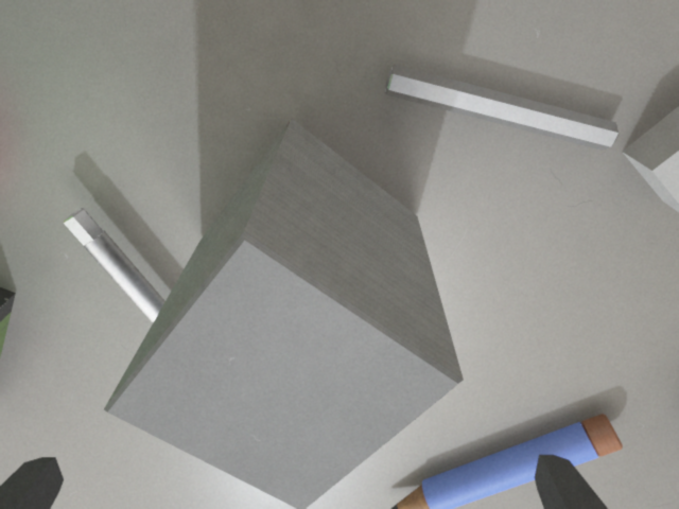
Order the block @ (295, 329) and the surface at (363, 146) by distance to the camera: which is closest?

block @ (295, 329)

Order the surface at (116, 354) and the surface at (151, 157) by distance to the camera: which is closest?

surface at (151, 157)

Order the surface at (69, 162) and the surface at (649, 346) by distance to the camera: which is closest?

surface at (69, 162)

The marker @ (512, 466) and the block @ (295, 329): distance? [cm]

16.9

